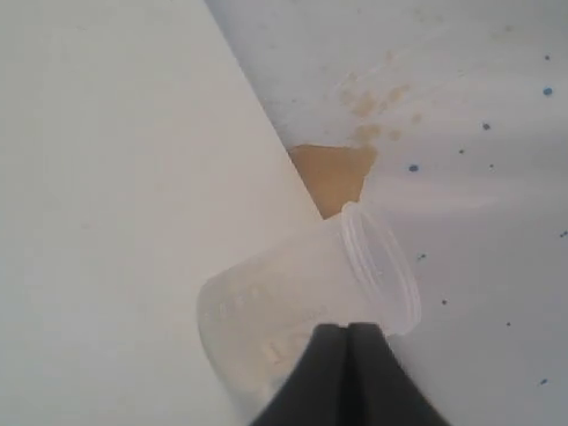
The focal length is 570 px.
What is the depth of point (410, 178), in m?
0.727
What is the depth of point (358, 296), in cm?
37.8
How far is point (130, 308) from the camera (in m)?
0.359
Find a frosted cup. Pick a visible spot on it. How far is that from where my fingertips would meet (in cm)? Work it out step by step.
Where the fingertips would meet: pixel (344, 355), depth ~ 12.0 cm
Frosted cup: pixel (342, 272), depth ~ 37.4 cm
Forward = object depth - fingertip depth = 37.4 - 12.0 = 25.4 cm
Right of the fingertips ~ 0.2 cm
Down from the fingertips ~ 1.3 cm
Straight-line distance = sqrt(forward**2 + right**2 + down**2) = sqrt(25.4**2 + 0.2**2 + 1.3**2) = 25.4 cm
